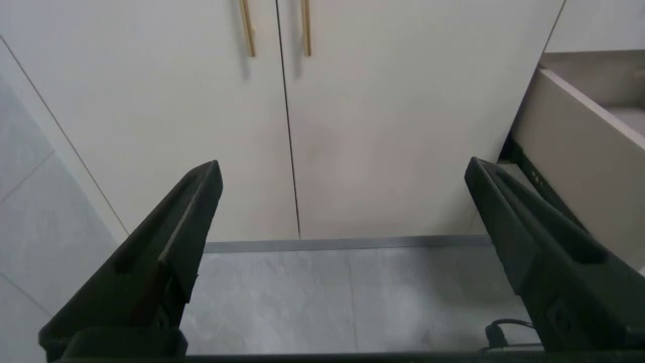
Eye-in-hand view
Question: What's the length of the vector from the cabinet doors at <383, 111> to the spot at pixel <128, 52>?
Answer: 401 millimetres

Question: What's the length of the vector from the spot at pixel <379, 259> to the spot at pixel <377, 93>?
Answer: 463 millimetres

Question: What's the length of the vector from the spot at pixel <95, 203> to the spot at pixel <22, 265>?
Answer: 178 millimetres

